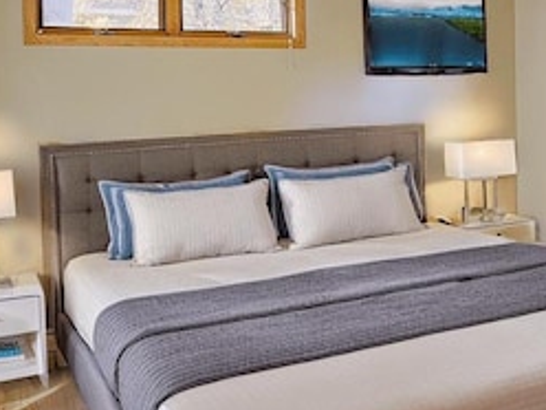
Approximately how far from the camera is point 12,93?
3.91 m

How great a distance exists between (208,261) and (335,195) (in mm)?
824

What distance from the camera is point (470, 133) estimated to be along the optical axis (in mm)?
5106

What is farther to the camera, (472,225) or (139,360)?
(472,225)

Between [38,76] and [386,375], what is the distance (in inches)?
107

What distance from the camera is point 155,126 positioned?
4.19 meters

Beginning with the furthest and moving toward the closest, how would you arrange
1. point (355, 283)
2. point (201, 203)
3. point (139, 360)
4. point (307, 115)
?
point (307, 115), point (201, 203), point (355, 283), point (139, 360)

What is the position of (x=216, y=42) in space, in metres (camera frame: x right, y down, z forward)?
(-0.33, -0.97, 4.28)

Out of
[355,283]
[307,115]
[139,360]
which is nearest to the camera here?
[139,360]

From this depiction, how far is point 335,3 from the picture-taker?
456 cm

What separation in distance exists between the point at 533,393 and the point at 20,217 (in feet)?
9.40

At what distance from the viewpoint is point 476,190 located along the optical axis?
527 cm

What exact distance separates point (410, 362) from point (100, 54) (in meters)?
2.66

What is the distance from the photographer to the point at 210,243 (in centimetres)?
365

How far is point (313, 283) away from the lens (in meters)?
3.06

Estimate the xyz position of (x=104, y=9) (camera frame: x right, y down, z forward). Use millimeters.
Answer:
(-942, -1108, 4079)

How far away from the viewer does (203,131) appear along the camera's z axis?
14.1 feet

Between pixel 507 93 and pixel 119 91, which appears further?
pixel 507 93

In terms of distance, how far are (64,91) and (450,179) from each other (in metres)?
2.66

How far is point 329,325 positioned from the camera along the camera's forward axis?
2493 mm

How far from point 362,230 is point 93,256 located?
4.60ft

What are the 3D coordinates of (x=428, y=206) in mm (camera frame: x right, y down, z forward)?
(1096, -1, 5024)
